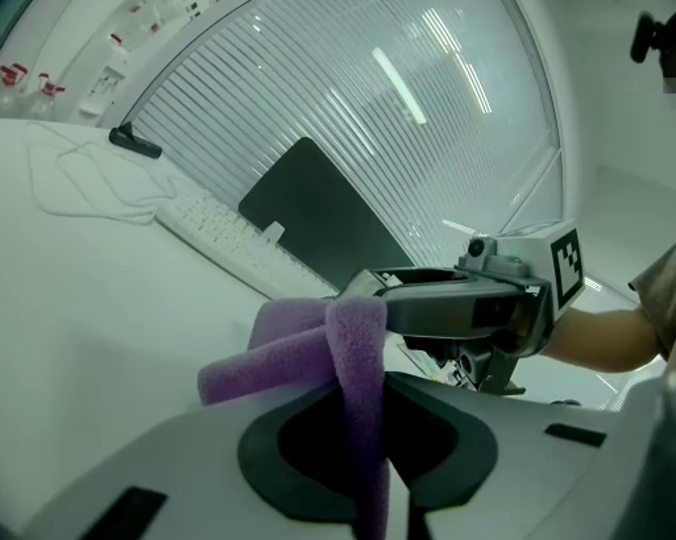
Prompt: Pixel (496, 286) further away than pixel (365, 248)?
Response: No.

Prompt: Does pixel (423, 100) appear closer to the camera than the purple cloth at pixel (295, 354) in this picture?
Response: No.

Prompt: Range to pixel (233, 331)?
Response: Roughly 18.5 centimetres.

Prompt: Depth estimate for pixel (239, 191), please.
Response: Roughly 45.9 centimetres.

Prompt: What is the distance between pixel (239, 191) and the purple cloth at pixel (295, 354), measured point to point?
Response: Roughly 48.4 centimetres.

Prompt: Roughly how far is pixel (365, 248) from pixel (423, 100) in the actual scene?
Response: Roughly 51.1 centimetres.

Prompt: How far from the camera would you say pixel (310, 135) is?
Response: Roughly 45.6 centimetres.

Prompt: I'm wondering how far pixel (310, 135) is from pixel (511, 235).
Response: Roughly 50.0 centimetres.

